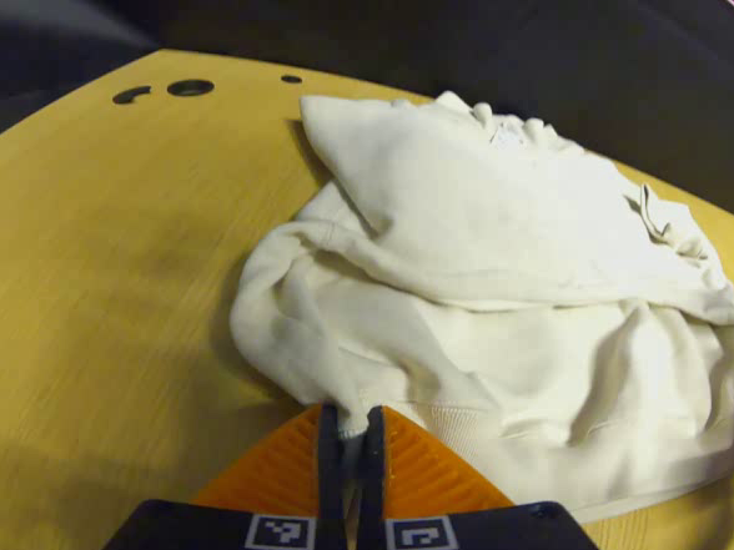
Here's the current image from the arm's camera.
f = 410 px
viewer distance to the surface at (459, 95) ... 42.9 cm
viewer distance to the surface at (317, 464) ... 10.7 cm
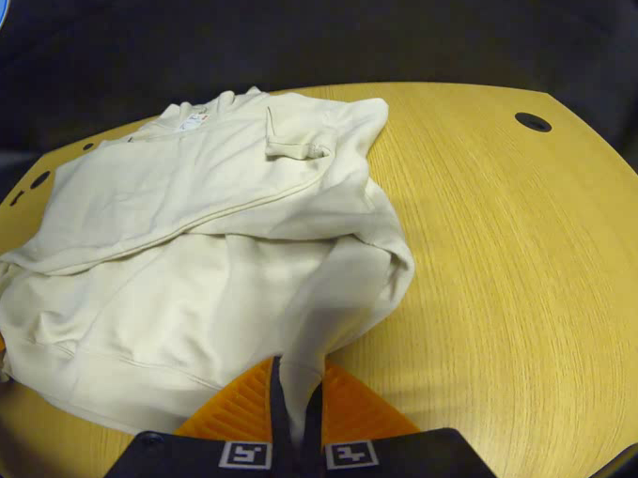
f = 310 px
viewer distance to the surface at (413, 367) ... 16.7 cm
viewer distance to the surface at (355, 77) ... 41.1 cm
